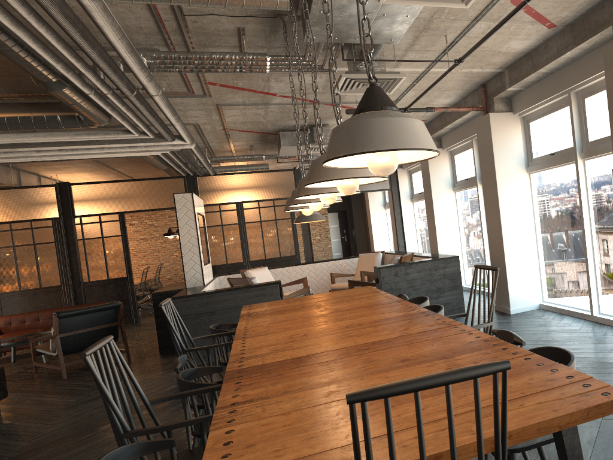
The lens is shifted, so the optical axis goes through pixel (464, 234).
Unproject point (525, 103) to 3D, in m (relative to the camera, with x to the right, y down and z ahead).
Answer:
(0.78, -1.67, 6.36)

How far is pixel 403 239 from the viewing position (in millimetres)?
11012

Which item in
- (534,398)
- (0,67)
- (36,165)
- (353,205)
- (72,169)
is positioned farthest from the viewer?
(353,205)

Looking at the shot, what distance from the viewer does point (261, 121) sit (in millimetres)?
7359

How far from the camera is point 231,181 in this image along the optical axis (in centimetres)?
972

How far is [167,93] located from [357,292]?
3.31m

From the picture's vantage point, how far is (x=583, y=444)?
2.82 m

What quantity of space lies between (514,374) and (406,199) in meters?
10.3

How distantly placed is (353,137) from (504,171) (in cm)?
531

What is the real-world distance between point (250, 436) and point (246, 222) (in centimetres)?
1021

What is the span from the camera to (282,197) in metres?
10.0

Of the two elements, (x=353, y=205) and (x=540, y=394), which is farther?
(x=353, y=205)

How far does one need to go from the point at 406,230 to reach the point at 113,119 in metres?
6.44

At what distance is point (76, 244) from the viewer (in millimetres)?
8731

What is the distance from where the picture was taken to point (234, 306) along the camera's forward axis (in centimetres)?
590

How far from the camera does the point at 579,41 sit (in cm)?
480

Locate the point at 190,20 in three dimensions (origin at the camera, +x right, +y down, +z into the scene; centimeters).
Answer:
(-212, -165, 385)

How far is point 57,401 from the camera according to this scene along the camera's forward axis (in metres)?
4.94

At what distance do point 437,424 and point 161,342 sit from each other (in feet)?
21.8

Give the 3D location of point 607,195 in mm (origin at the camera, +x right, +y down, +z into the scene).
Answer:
(1542, -424, 5356)

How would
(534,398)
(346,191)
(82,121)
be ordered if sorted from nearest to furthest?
(534,398) < (346,191) < (82,121)

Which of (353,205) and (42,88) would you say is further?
(353,205)

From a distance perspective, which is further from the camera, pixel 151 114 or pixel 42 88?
pixel 151 114
